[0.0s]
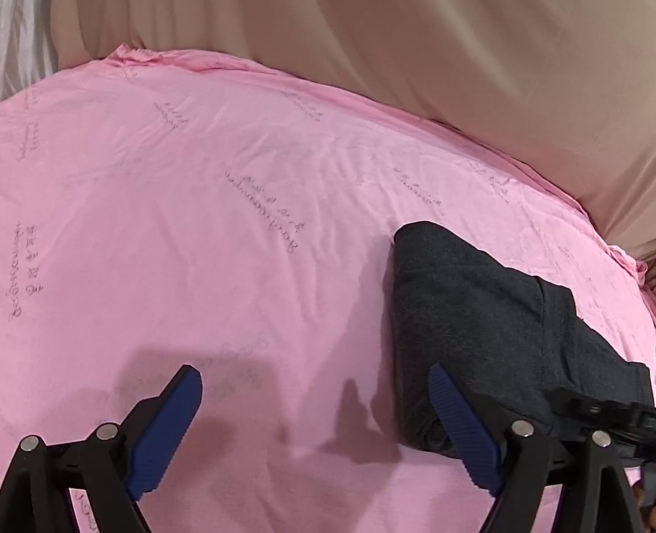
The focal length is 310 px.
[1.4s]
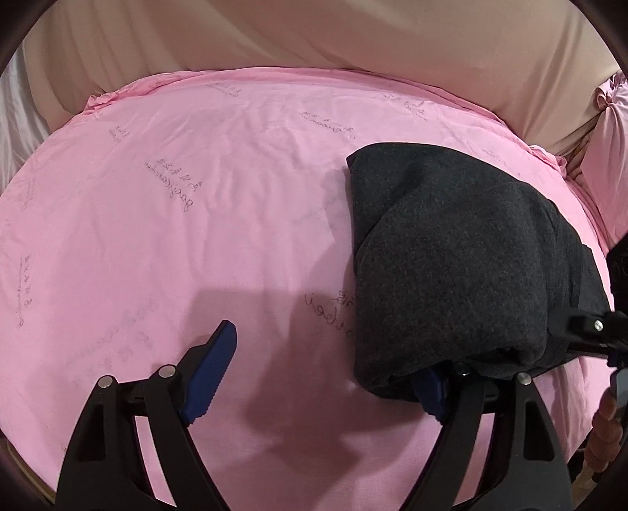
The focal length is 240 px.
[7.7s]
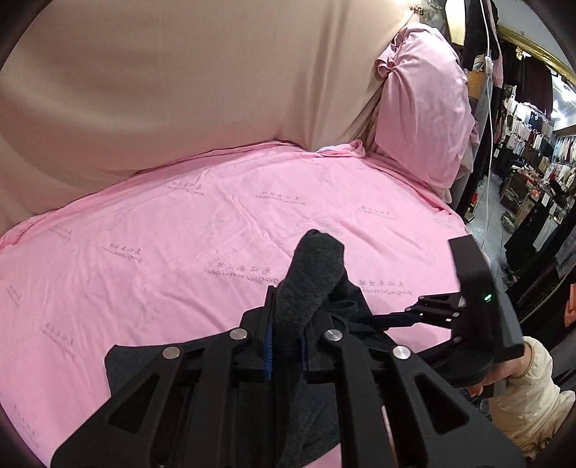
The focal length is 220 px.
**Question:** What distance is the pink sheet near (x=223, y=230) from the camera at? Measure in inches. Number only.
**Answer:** 15.3

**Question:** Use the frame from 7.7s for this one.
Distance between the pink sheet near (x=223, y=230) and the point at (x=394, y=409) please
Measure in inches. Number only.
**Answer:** 14.8

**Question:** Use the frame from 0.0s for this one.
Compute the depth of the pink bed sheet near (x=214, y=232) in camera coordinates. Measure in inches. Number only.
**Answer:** 9.1

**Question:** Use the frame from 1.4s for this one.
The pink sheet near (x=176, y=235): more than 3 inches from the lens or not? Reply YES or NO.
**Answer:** YES

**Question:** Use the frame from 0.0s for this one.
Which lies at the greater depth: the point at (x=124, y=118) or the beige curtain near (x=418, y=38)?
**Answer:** beige curtain near (x=418, y=38)

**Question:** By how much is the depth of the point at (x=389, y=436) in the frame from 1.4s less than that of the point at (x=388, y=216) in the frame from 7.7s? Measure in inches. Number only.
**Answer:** 14.8

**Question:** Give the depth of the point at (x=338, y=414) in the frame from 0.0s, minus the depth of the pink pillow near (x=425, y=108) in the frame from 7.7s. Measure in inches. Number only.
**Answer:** -11.7

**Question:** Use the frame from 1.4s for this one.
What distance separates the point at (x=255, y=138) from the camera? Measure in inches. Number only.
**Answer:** 9.5

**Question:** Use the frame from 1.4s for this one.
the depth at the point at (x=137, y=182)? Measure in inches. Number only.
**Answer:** 7.4

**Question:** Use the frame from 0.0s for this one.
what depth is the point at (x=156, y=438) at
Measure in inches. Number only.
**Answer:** 2.7

